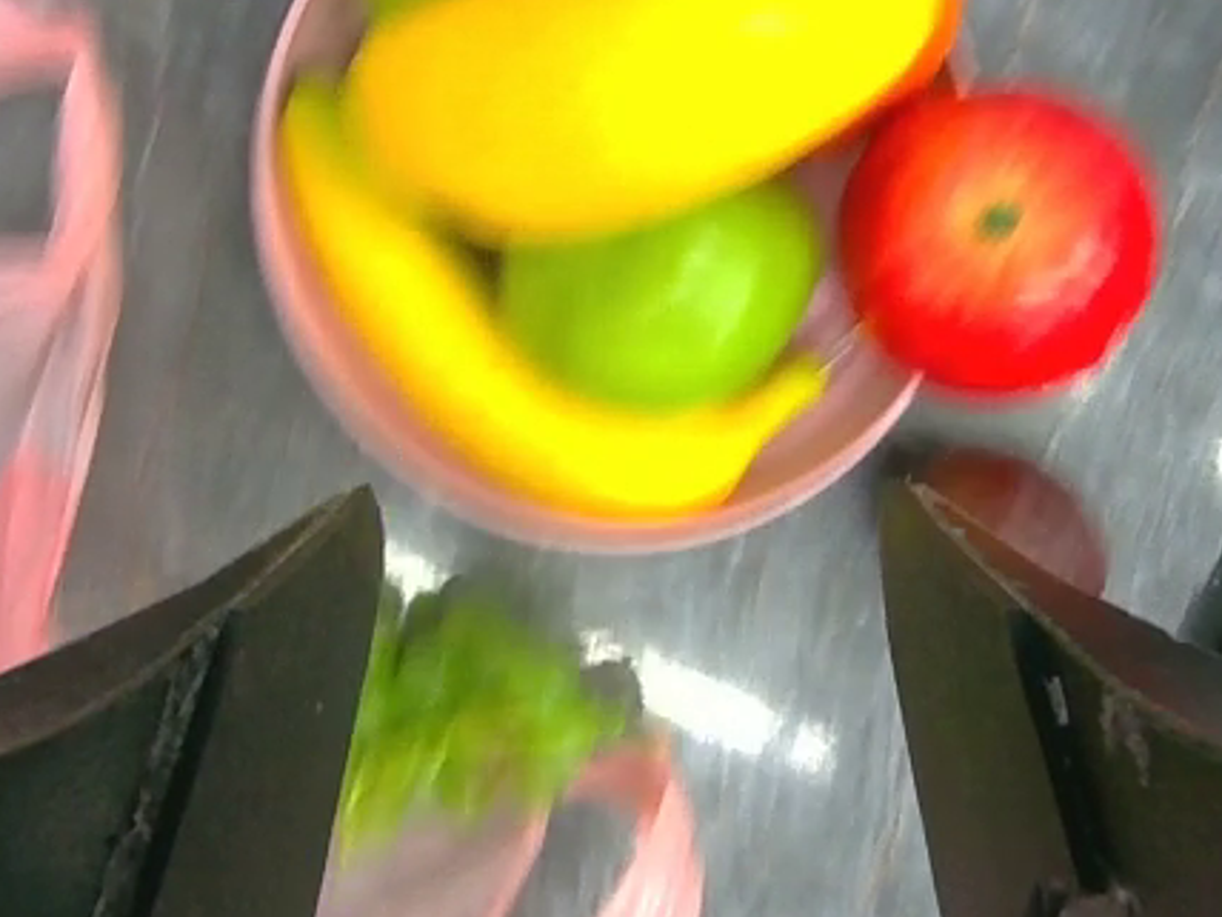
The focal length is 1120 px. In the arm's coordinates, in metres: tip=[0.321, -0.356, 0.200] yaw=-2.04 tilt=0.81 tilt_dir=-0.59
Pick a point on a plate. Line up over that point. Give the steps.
Plate: pixel (315, 1)
Where the gripper would land: (565, 406)
Error right in the picture ≈ -0.063 m
Error up in the picture ≈ 0.104 m
Picture right, in the arm's axes = (cos(yaw), sin(yaw)) = (cos(-2.04), sin(-2.04)) = (-0.452, -0.892)
Picture up, in the arm's axes = (-sin(yaw), cos(yaw)) = (0.892, -0.452)
Move = error right · picture right + error up · picture up = -0.063 · (-0.452, -0.892) + 0.104 · (0.892, -0.452) = (0.121, 0.009) m
Goal = tip + move = (0.321, -0.356) + (0.121, 0.009) = (0.442, -0.347) m
Distance to move = √(0.121² + 0.009²) = 0.121 m
Already lined up (within 0.02 m)? 0.121 ≥ 0.02, so no
